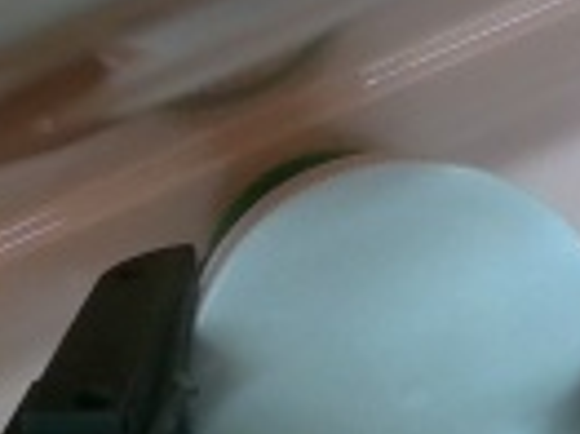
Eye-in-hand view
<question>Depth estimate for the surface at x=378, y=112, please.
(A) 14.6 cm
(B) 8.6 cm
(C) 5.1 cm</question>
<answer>A</answer>
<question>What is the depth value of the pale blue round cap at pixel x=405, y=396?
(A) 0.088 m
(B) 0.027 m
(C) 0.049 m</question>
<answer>A</answer>
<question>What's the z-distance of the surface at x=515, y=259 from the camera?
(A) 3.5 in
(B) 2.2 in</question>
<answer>A</answer>
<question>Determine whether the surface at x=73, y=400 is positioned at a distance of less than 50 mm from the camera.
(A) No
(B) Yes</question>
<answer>A</answer>
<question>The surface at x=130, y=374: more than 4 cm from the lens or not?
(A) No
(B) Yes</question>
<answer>B</answer>
